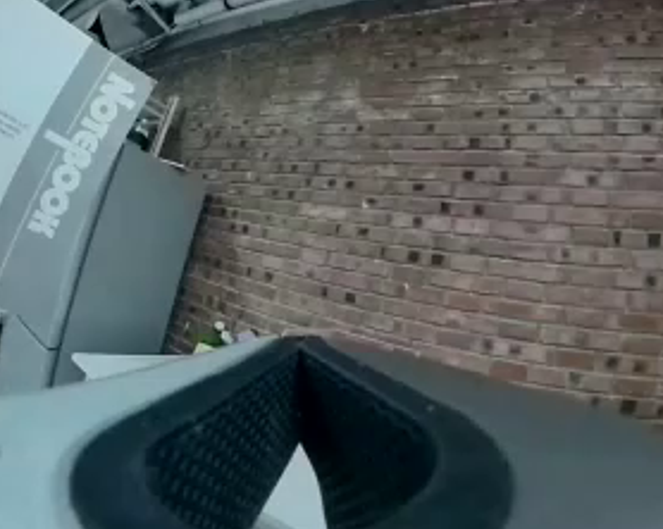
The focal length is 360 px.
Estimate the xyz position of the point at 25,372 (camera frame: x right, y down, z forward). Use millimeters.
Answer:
(-1172, 504, 1180)

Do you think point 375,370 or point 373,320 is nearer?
point 375,370

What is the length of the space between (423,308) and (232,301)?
78.7cm

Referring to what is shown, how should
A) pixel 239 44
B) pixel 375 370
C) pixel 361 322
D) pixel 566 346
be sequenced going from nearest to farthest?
1. pixel 375 370
2. pixel 566 346
3. pixel 361 322
4. pixel 239 44

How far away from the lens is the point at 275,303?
4.719 feet

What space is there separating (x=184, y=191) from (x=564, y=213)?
4.750 feet

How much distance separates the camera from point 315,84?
58.92 inches

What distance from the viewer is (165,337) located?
166.7 cm

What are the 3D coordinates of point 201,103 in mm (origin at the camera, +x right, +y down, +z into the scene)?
(-753, -904, 1844)

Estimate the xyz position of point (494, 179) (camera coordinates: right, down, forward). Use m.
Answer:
(0.544, -0.258, 1.128)

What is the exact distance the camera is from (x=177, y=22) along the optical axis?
1.727 metres

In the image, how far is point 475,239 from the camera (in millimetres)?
1141

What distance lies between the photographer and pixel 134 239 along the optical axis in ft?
4.297

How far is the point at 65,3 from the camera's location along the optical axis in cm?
172.1

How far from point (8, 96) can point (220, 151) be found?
1654mm

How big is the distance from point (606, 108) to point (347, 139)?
95.6 centimetres

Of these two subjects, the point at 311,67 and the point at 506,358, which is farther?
the point at 311,67

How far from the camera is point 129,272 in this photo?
1.333 metres

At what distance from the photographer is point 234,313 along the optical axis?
4.968 feet

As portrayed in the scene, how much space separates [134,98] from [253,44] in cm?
189.8

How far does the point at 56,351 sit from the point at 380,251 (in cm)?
122.6

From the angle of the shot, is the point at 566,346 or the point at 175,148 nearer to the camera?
the point at 566,346

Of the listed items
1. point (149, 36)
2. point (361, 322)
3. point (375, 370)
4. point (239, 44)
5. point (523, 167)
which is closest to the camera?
point (375, 370)
